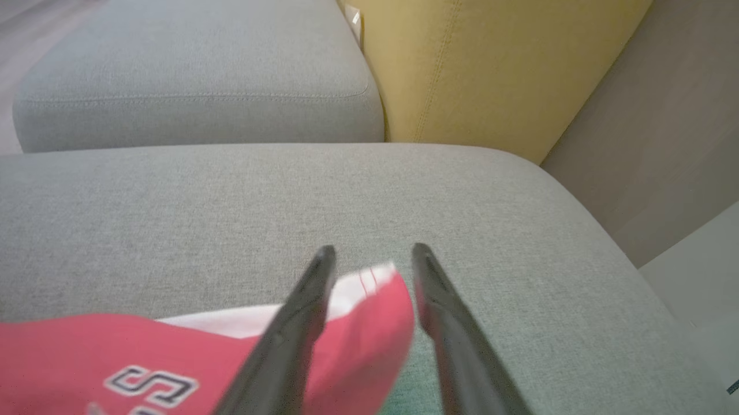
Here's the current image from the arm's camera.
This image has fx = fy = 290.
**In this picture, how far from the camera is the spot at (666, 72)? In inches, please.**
Roughly 14.7 inches.

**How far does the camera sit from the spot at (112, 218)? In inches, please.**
Somewhere near 8.0 inches.

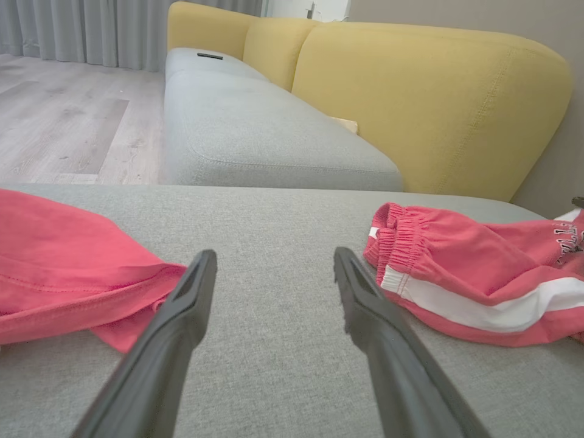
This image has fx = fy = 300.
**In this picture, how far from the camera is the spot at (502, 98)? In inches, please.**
Roughly 26.2 inches.

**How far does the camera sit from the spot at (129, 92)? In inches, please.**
Somewhere near 87.2 inches.

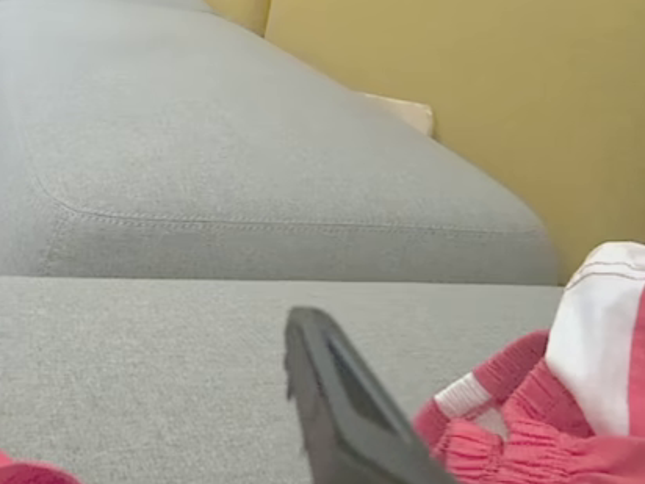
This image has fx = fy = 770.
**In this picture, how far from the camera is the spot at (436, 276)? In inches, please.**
Roughly 30.7 inches.

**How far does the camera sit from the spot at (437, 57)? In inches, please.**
Somewhere near 45.3 inches.

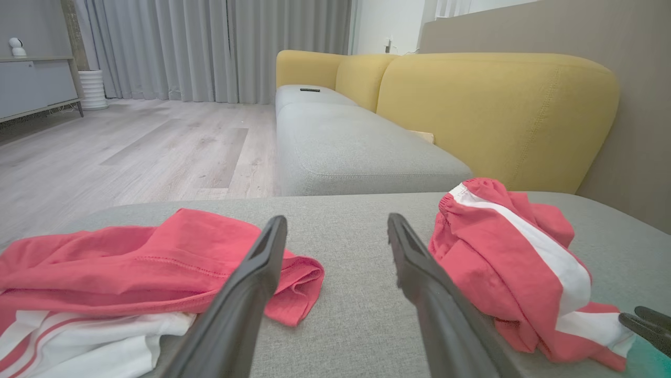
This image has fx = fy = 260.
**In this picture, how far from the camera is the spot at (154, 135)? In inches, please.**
Roughly 73.6 inches.

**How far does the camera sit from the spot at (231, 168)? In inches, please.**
Somewhere near 57.2 inches.

